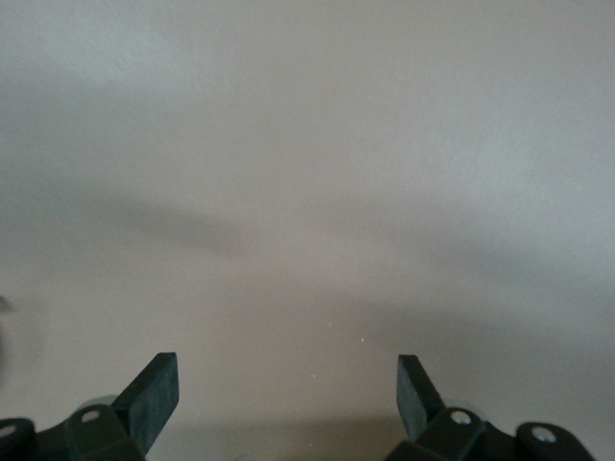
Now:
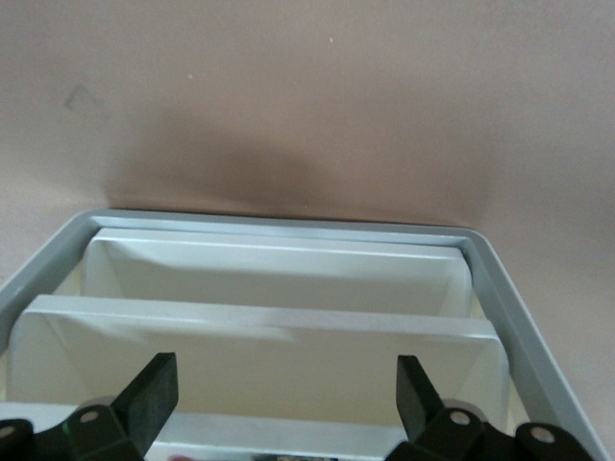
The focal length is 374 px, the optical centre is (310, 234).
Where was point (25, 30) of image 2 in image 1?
[223, 433]
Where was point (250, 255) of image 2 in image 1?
out of view
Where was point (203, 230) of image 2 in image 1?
out of view
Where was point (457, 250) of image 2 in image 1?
out of view
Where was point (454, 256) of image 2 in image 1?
out of view
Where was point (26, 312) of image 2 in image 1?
out of view
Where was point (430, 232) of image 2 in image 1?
out of view
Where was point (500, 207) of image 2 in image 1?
out of view
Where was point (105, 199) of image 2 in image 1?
out of view
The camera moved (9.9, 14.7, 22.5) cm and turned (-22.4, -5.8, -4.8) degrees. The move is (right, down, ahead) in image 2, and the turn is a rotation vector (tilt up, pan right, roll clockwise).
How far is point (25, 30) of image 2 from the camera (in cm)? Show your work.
In image 1: (223, 433)
Lens distortion: small
Corrected for the turn = (223, 433) rotated by (22.4, 5.8, 4.8) degrees = (261, 264)
Disparity in x = 261 - 25 = 236 px
Pixels from centre = 261 - 310 = -49 px
Depth = (focal length * move right - pixels from centre * move ahead) / disparity = (374 * 9.9 - (-49) * 22.5) / 236 = (3702.6 - (-1102.5)) / 236 = 4805.1 / 236 = 20.4 cm
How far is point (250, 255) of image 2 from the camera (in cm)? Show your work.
In image 1: out of view, so can't triangulate
Estimated depth ≈ 25.5 cm
